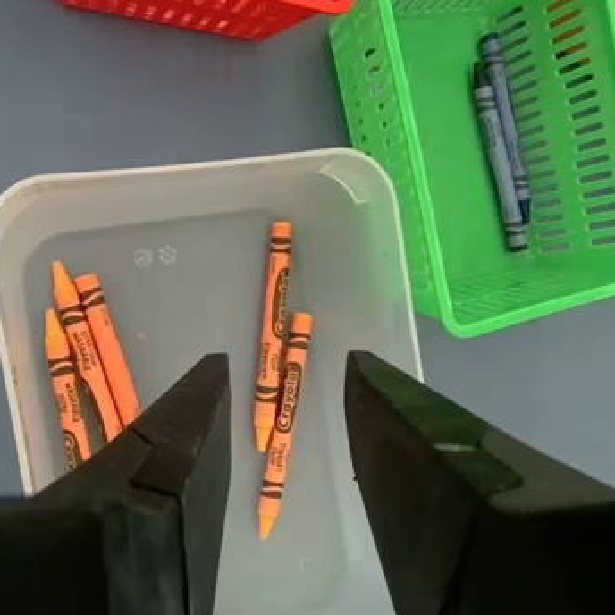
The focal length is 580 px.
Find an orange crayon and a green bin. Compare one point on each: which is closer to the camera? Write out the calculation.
Orange crayon: at (303, 320), depth ≈ 23.8 cm
Green bin: at (415, 25), depth ≈ 26.7 cm
Compare the depths: 23.8 < 26.7
Closer to the camera: orange crayon
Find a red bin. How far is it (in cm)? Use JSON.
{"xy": [244, 4], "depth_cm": 19.8}
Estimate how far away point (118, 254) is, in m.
0.22
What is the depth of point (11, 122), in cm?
21.5
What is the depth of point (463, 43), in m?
0.28
